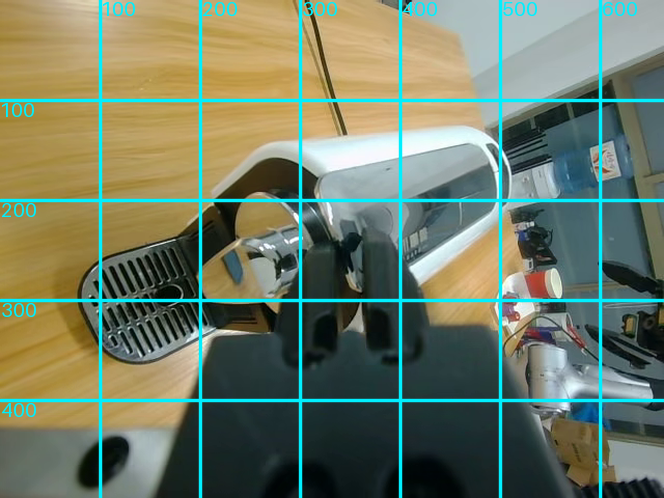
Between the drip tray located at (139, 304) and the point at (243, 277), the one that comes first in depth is the point at (243, 277).
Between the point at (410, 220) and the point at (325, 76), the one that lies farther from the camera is the point at (325, 76).
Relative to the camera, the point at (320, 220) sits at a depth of 12.8 cm.
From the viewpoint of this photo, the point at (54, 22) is 22.6 cm away.
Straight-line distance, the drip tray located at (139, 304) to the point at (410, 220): 20.3 cm.
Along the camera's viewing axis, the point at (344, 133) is 43.9 cm out.
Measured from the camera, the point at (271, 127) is 35.5 cm away.
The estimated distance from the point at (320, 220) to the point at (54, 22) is 29.2 cm.
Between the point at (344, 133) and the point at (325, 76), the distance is 7.9 cm.
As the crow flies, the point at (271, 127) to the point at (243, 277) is 28.0 cm.
